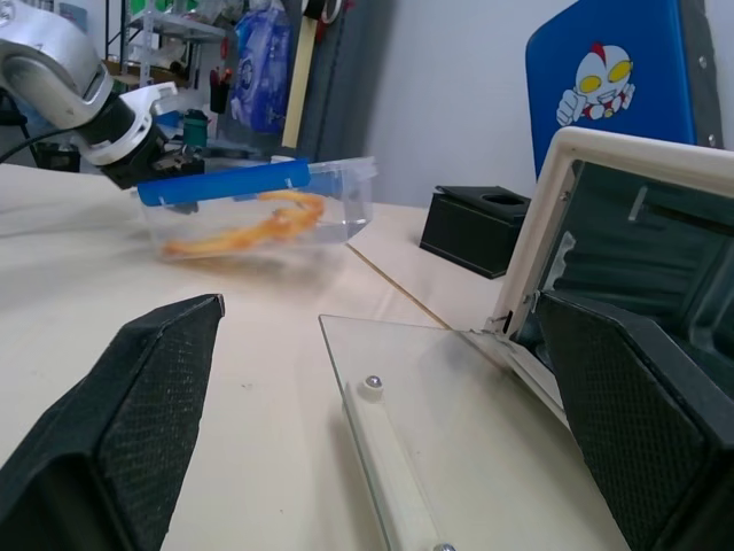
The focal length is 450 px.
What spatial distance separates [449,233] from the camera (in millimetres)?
599

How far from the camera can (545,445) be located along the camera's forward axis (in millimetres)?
268

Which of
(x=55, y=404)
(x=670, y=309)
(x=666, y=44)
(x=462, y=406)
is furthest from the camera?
(x=666, y=44)

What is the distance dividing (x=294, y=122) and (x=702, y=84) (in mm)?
877

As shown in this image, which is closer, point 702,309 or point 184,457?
point 184,457

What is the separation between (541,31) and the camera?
2.062 ft

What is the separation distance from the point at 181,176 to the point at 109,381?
13.11 inches

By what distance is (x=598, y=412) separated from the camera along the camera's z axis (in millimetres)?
77

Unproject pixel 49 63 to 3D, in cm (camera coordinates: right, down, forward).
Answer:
(-21.4, -14.4, 30.9)

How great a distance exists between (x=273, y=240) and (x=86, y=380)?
13.28 inches

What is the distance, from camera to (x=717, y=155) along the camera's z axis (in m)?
0.210

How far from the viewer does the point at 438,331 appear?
1.289 feet

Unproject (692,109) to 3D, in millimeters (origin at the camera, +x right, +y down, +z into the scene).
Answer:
(343, -170, 471)

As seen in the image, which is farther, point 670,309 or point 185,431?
point 670,309

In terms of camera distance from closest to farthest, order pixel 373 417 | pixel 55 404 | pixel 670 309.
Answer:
pixel 55 404, pixel 373 417, pixel 670 309

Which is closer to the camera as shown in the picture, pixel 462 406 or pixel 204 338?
pixel 204 338

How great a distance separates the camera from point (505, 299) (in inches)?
13.04

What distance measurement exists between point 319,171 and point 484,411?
0.719 feet

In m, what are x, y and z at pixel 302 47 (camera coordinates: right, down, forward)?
(-0.146, -0.546, 1.097)

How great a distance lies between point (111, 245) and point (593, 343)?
1.480 feet

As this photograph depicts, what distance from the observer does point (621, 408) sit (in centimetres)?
7.1

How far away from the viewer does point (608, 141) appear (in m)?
0.261

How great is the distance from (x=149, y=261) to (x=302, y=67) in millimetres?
853
